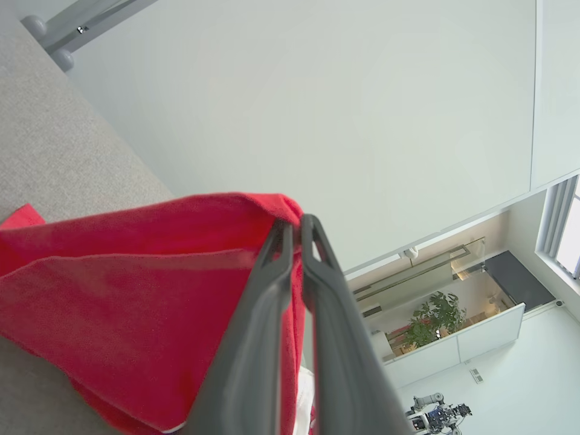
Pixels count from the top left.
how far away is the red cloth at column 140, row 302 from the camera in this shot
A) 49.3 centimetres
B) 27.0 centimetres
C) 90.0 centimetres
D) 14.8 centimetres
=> D)
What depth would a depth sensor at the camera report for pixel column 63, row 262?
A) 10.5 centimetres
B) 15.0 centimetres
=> B)
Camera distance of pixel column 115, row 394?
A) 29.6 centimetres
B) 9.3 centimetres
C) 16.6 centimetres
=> C)
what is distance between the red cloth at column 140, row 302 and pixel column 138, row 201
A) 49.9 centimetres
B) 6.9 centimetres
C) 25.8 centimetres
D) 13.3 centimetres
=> C)
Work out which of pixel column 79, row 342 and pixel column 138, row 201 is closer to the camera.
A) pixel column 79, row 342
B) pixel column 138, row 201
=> A)
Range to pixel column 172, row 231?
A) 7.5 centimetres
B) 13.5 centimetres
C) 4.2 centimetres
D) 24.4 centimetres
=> B)
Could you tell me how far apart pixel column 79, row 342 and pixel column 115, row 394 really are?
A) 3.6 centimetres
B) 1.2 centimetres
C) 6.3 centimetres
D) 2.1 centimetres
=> A)
